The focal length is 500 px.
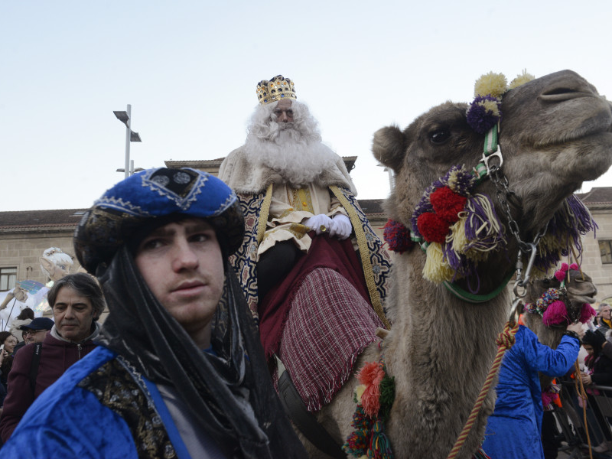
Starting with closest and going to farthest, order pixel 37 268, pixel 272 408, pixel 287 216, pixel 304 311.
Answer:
pixel 272 408 → pixel 304 311 → pixel 287 216 → pixel 37 268

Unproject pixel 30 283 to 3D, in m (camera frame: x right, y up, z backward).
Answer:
(-8.23, -1.61, -14.87)

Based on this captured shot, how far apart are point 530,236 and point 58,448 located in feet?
6.34

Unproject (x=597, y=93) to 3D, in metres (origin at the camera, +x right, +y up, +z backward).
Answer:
(1.17, 0.55, -2.02)

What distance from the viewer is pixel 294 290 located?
3.40 meters

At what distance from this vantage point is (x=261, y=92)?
15.5 ft

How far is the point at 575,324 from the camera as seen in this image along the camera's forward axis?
5496mm

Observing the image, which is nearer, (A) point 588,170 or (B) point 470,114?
(A) point 588,170

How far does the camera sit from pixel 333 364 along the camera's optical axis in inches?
110

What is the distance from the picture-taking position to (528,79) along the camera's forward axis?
7.97ft

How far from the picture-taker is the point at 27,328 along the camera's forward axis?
6.47 metres

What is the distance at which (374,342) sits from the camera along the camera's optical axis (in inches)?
111

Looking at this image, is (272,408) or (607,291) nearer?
(272,408)

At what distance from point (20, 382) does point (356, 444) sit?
252cm

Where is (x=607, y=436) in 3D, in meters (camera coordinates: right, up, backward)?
(3.86, -2.66, -6.46)

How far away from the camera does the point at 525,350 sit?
446cm

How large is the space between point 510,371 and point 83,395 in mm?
4036

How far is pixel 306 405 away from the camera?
2875 mm

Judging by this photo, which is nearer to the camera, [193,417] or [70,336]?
[193,417]

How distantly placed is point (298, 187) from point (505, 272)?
224 cm

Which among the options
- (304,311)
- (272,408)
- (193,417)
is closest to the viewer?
(193,417)

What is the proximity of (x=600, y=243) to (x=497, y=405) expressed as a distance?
3249 centimetres

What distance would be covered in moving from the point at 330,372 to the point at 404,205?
3.33ft
